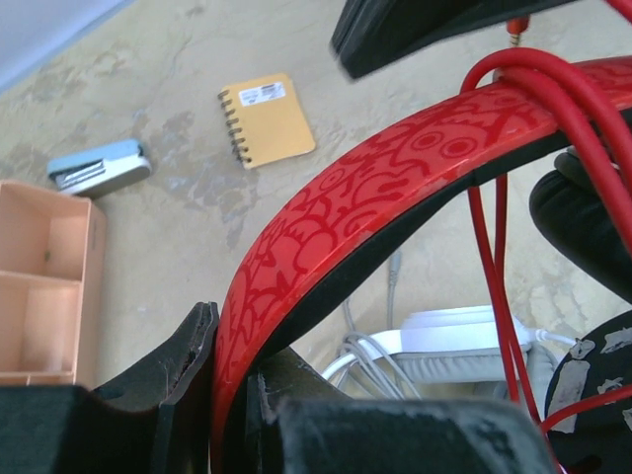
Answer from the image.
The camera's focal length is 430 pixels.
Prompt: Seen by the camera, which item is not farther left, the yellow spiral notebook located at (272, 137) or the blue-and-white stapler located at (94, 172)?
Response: the yellow spiral notebook

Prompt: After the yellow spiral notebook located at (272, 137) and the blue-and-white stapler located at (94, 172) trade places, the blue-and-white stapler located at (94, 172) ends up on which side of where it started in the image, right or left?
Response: right

